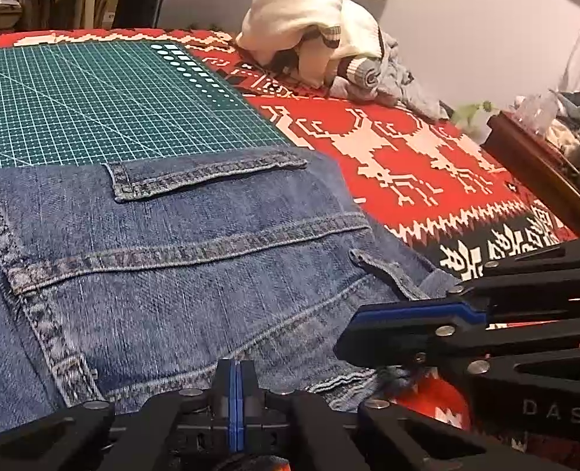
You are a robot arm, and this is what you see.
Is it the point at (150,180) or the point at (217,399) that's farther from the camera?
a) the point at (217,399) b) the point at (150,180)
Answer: b) the point at (150,180)
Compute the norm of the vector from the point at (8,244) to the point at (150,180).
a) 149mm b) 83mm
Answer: b) 83mm
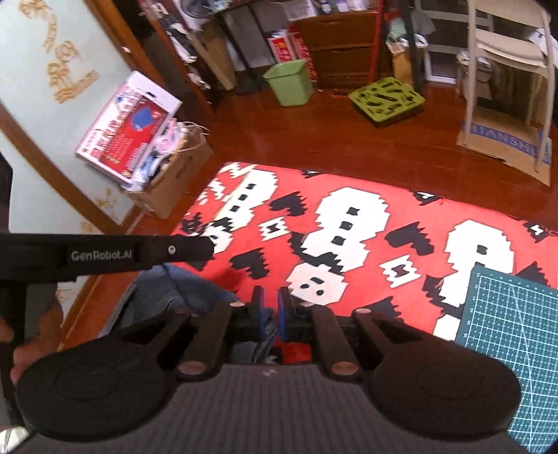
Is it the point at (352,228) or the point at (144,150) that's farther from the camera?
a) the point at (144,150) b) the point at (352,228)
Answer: a) the point at (144,150)
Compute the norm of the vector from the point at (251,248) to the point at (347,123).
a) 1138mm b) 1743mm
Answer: a) 1138mm
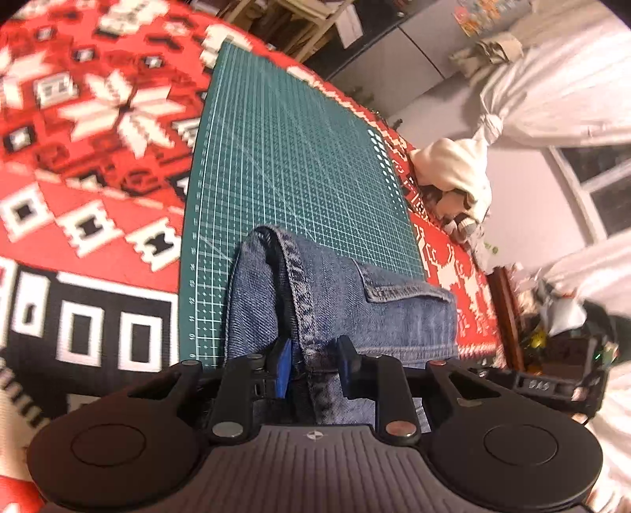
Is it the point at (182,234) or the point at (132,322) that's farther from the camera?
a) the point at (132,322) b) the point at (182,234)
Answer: b) the point at (182,234)
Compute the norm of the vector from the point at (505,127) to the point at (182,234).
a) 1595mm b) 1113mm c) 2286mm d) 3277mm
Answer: a) 1595mm
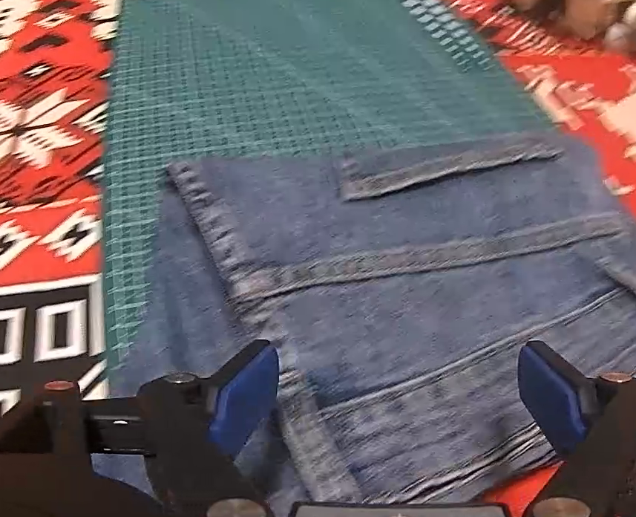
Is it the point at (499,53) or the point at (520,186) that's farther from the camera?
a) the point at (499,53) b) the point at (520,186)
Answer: a) the point at (499,53)
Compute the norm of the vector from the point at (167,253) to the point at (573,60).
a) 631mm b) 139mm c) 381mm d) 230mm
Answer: c) 381mm
